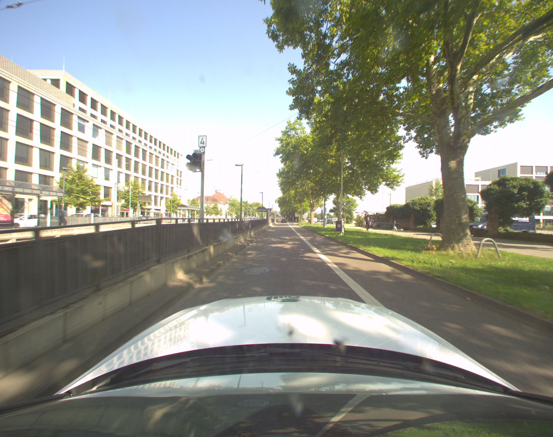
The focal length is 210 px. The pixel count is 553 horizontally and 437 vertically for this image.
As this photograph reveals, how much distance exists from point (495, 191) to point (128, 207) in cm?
5073

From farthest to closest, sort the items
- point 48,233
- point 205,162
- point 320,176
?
point 320,176, point 48,233, point 205,162

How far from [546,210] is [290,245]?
55.6 feet

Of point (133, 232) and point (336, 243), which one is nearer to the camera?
point (336, 243)

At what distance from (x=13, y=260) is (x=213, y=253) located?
14.5ft

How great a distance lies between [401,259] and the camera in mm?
6534

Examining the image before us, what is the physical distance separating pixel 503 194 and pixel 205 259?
19683 millimetres

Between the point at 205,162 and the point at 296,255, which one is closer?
the point at 205,162

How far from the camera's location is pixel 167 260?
4.62m

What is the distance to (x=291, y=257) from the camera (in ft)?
26.4

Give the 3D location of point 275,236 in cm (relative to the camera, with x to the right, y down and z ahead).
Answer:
(-40, 163, 1760)

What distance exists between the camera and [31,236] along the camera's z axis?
35.8 feet

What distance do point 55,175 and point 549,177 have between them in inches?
2156

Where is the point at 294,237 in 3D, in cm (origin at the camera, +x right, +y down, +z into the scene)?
(119, 160, 1687)

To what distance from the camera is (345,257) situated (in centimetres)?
793

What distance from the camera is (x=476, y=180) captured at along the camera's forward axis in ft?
212

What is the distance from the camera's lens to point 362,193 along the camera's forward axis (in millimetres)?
26154

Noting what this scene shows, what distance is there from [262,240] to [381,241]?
7.70 metres

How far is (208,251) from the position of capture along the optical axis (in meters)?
6.91

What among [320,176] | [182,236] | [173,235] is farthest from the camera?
[320,176]

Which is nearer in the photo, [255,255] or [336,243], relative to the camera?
[255,255]

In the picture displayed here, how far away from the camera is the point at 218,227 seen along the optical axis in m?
8.53

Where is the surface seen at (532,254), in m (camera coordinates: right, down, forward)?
(10.05, 1.46, 8.25)
